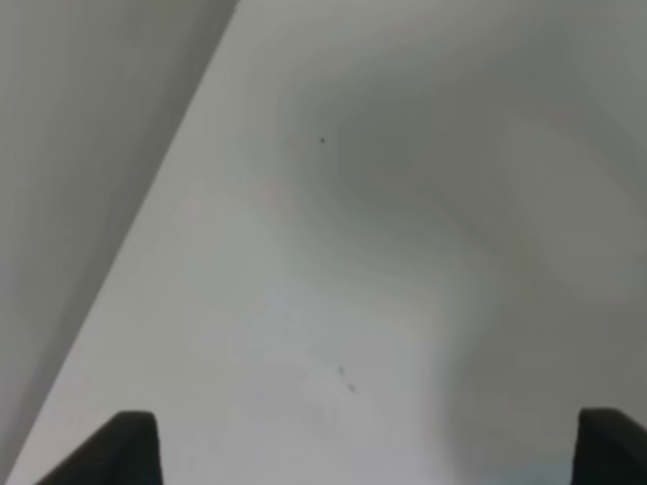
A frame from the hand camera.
**Estimate how far from the lens the spot at pixel x=148, y=9 is.**
About 30.3 cm

**Estimate how far from the lens the spot at pixel x=563, y=386 is.**
About 19.7 cm

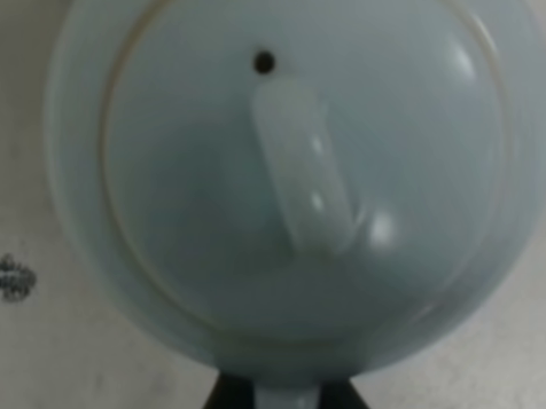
**Estimate how far from the lens the spot at pixel x=41, y=285 is.**
About 16.8 cm

**Estimate how far from the lens the spot at pixel x=93, y=304 is.**
About 16.8 cm

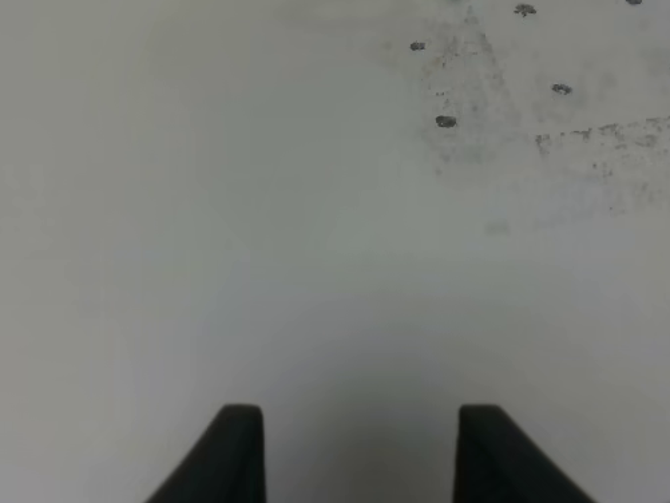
**Estimate how far from the lens the spot at pixel x=75, y=206 is.**
About 43.0 cm

**Estimate how far from the lens the spot at pixel x=629, y=439 is.**
About 34.3 cm

